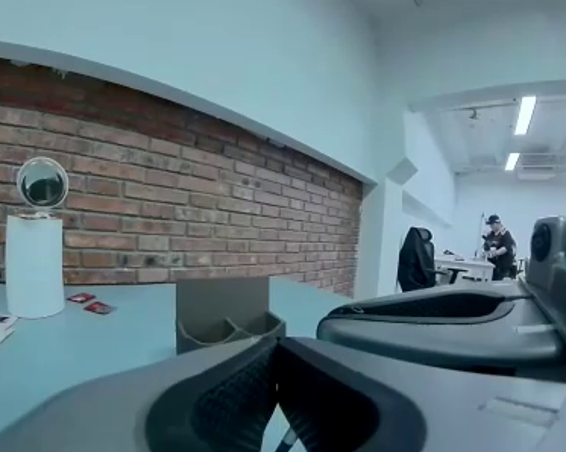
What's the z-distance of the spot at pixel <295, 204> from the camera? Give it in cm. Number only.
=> 120.2
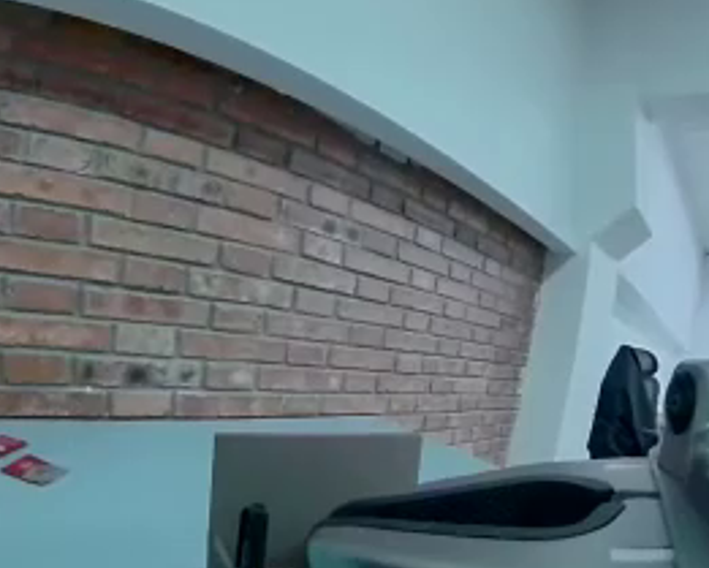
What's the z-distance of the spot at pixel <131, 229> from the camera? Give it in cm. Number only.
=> 62.3
